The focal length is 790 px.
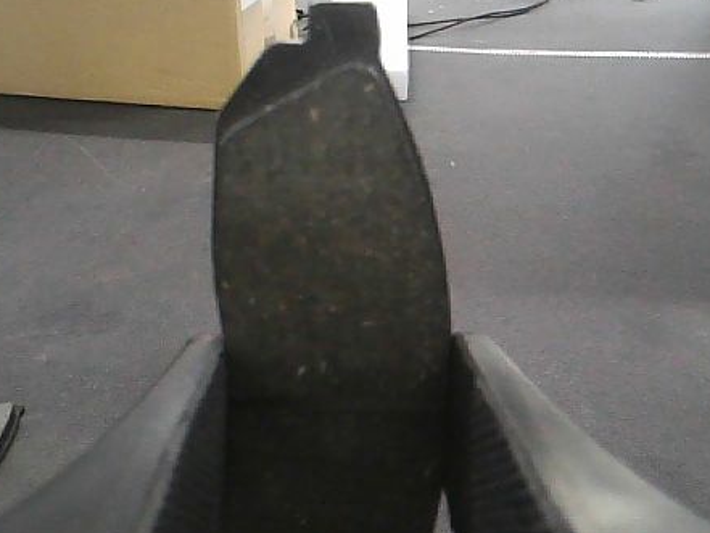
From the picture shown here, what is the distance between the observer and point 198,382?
11.1 centimetres

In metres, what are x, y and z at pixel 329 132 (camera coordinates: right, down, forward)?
(-0.004, -0.020, 0.116)

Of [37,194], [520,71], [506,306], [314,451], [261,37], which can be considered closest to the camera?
[314,451]

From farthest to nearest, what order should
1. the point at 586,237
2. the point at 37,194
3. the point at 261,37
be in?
1. the point at 261,37
2. the point at 37,194
3. the point at 586,237

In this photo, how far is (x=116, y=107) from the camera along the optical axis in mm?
1119

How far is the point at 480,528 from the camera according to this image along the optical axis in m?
0.10

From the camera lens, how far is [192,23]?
40.53 inches

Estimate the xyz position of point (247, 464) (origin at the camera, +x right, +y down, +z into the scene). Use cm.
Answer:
(-1.7, 3.1, 12.7)

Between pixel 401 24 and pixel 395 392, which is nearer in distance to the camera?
pixel 395 392

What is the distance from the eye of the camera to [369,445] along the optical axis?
0.13m

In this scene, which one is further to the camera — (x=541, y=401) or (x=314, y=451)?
(x=314, y=451)

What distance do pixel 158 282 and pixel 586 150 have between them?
53.1 cm

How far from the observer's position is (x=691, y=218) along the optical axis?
30.99 inches

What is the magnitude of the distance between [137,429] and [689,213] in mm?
790

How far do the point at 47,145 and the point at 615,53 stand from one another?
2.934 ft

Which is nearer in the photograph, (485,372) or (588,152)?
(485,372)

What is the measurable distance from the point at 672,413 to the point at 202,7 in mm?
760

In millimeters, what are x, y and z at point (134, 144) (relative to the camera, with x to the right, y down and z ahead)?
(-280, -155, 995)

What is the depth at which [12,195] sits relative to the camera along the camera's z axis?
0.87 meters

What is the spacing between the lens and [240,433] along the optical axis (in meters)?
0.13

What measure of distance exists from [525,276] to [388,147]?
60.0 cm

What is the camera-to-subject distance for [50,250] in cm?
75.6

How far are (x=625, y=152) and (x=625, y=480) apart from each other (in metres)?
0.91
